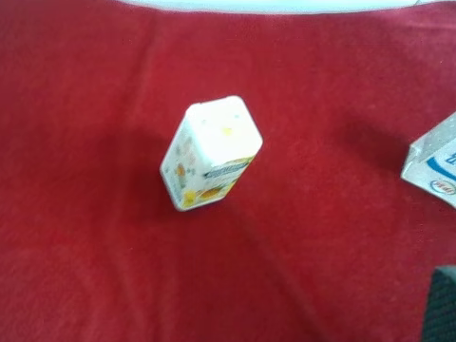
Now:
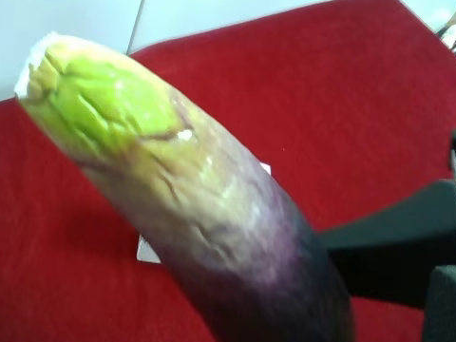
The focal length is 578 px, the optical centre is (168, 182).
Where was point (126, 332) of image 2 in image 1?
[383, 230]
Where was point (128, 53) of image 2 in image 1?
[416, 2]
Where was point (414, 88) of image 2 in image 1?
out of view
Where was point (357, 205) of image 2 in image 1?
out of view
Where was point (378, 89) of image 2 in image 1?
out of view
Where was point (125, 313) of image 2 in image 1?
[384, 215]
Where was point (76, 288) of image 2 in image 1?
[346, 181]
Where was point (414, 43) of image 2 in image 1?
out of view
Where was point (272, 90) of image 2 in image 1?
out of view
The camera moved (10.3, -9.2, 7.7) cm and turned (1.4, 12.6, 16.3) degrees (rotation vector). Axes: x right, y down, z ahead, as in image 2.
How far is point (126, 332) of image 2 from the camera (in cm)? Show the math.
Same point in image 1: (383, 230)
Lens distortion: small
Without the rotation = (383, 230) rotated by (-1.4, -12.6, -16.3) degrees = (255, 199)
Parallax in y = 199 − 332 = -133 px
Pixels from centre = 199 − 182 = 17 px
Depth = (focal length × move down − pixels from centre × move ahead) / parallax = (578 × (-9.2) − 17 × 7.7) / (-133) = (-5317.6 − 130.9) / (-133) = -5448.5 / (-133) = 41.0 cm
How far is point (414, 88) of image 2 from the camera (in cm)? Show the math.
Same point in image 1: out of view, so can't triangulate
Depth ≈ 68.3 cm
